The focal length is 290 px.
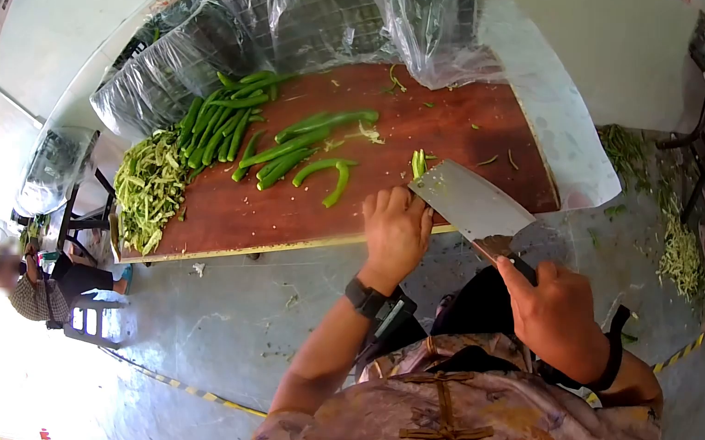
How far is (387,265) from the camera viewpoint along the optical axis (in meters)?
0.366

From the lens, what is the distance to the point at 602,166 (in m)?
0.352

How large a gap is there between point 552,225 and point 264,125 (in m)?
1.173

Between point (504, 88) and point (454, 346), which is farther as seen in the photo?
point (504, 88)

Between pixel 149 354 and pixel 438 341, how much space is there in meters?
1.704

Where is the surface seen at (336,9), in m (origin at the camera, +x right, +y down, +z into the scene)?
(-0.032, -0.405, 0.435)

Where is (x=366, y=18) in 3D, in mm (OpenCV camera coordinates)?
(26, -408, 467)

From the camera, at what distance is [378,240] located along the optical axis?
0.378m

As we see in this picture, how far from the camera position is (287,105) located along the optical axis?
1.823 ft

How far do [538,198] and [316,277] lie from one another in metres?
0.984

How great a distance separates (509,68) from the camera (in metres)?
0.453

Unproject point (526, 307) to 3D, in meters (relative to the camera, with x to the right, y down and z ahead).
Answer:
(0.148, 0.073, 0.200)

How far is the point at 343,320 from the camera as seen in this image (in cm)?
34.4

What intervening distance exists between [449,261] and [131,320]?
192.3 cm

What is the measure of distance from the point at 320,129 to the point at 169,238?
1.321 feet

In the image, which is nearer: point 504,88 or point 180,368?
point 504,88

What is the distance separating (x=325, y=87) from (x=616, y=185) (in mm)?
594

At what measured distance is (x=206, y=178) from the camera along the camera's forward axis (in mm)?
565

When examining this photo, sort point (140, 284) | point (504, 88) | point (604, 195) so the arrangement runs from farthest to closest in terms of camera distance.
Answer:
point (140, 284)
point (504, 88)
point (604, 195)

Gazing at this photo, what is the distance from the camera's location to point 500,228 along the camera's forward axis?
1.017ft

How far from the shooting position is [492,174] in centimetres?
40.1

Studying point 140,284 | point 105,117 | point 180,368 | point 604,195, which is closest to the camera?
point 604,195
